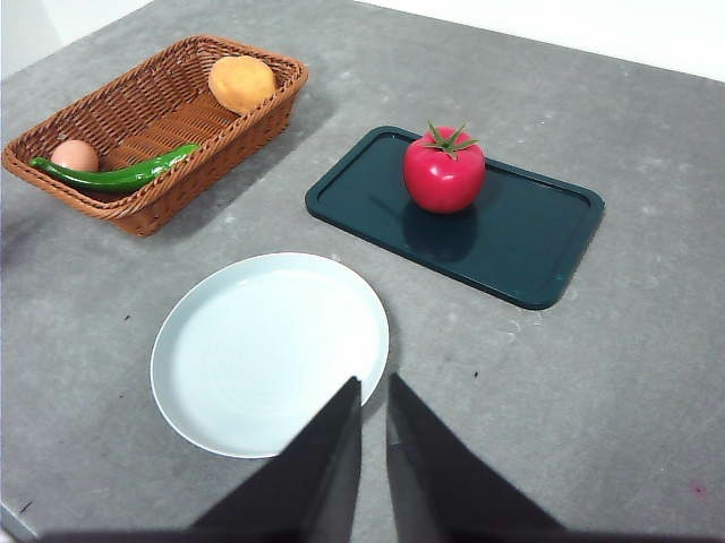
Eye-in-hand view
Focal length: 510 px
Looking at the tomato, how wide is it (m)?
0.075m or so.
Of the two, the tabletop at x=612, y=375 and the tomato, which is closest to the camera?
Going with the tabletop.
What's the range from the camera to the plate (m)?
That's 0.411m.
